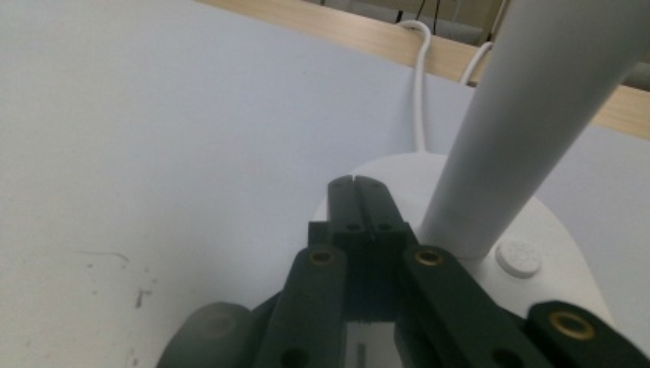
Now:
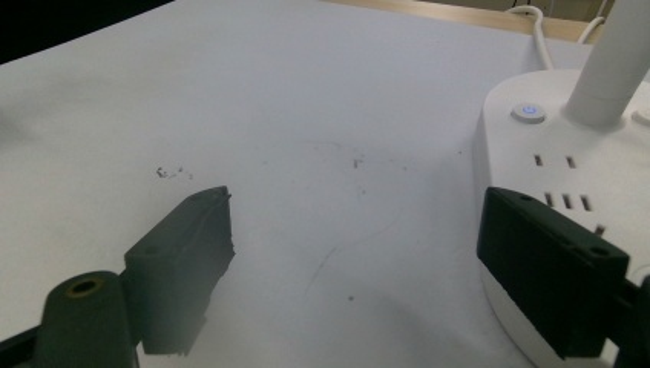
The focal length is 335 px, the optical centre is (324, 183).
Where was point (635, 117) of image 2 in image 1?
[498, 258]
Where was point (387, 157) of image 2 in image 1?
[189, 283]
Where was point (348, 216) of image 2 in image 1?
out of view
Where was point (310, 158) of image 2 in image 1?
[74, 288]
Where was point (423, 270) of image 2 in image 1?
out of view
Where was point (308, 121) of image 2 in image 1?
[95, 210]
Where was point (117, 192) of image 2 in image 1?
out of view
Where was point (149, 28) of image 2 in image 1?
out of view
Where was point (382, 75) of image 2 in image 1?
[222, 125]
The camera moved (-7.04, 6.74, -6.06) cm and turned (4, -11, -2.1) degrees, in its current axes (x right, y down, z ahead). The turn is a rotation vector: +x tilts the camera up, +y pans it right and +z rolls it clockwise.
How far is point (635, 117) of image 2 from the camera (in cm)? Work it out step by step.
In image 1: (498, 258)
Lens distortion: small
Corrected for the turn = (498, 258) rotated by (-4, 11, 2.1) degrees = (591, 304)
Shift in y = 304 − 117 = 187 px
Pixels from centre = 304 − 183 = 121 px
Depth = (focal length × move down − pixels from centre × move ahead) ÷ shift = (335 × 6.74 − 121 × (-6.06)) ÷ 187 = (2257.9 − (-733.26)) ÷ 187 = 2991.16 ÷ 187 = 16.0 cm
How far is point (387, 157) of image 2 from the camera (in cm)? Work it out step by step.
In image 1: (189, 283)
Lens distortion: small
Corrected for the turn = (189, 283) rotated by (-4, 11, 2.1) degrees = (253, 299)
Shift in y = 299 − 157 = 142 px
Pixels from centre = 299 − 183 = 116 px
Depth = (focal length × move down − pixels from centre × move ahead) ÷ shift = (335 × 6.74 − 116 × (-6.06)) ÷ 142 = (2257.9 − (-702.96)) ÷ 142 = 2960.86 ÷ 142 = 20.9 cm
